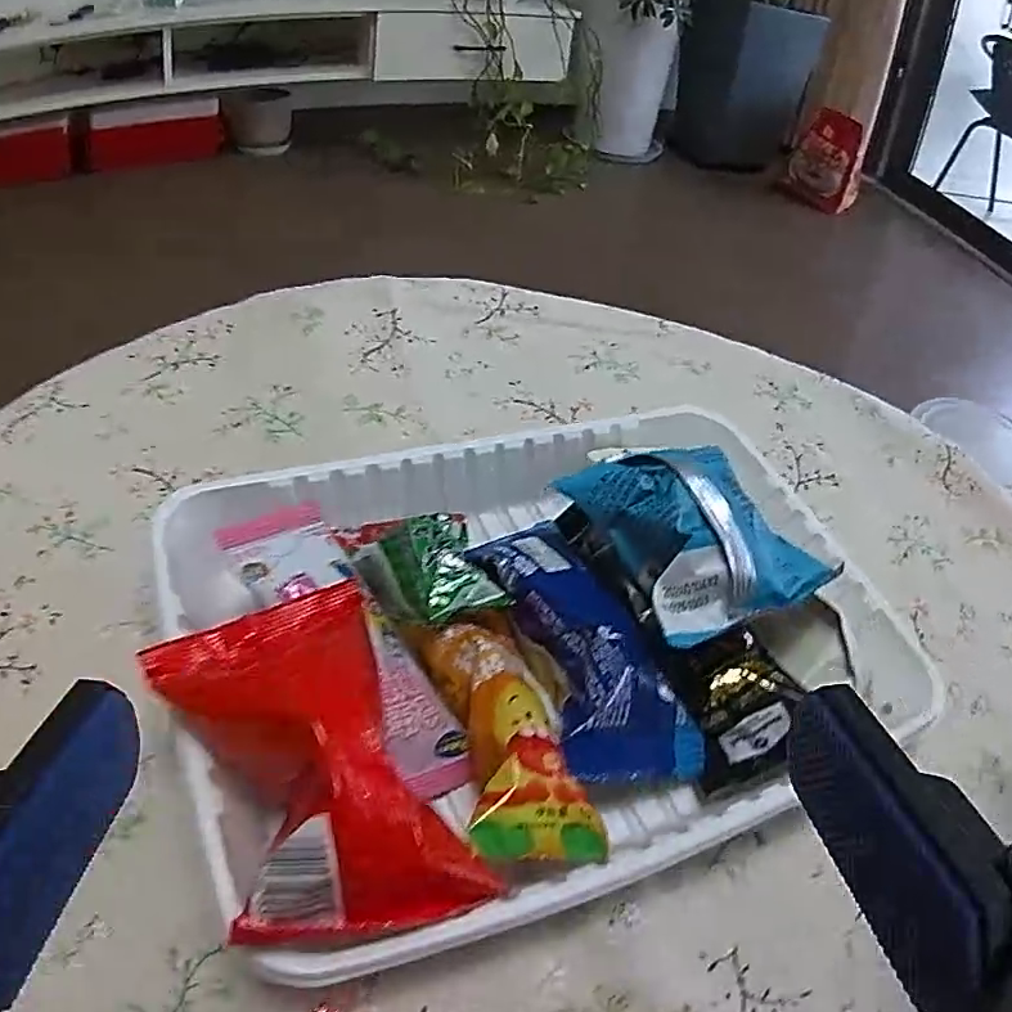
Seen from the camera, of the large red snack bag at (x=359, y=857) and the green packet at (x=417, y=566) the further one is the green packet.
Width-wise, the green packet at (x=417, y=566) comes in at 1.4 inches.
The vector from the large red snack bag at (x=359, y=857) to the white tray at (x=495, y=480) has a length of 8.0 inches.
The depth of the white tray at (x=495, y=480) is 14.2 inches.
